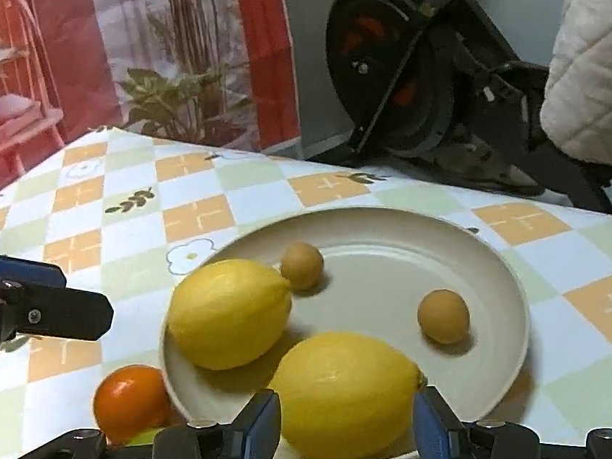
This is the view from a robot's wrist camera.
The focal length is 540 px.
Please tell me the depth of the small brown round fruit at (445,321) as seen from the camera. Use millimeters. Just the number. 274
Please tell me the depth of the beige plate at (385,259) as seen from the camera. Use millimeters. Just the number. 342
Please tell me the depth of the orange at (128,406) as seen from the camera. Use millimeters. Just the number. 240
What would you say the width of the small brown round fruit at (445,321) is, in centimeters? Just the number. 2.7
